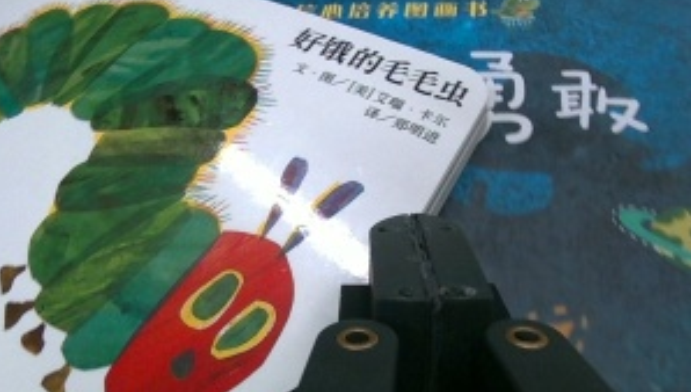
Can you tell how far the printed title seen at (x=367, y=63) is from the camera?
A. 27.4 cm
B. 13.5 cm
B.
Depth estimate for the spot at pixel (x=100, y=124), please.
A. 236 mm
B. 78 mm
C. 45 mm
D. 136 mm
D.
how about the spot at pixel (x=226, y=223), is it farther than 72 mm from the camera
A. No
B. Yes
B.
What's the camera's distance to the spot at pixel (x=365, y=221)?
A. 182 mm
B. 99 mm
B.
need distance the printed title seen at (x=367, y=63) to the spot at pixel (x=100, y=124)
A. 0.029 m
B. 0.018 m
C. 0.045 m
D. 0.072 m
D.
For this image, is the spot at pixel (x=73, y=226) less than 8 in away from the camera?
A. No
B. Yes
B.
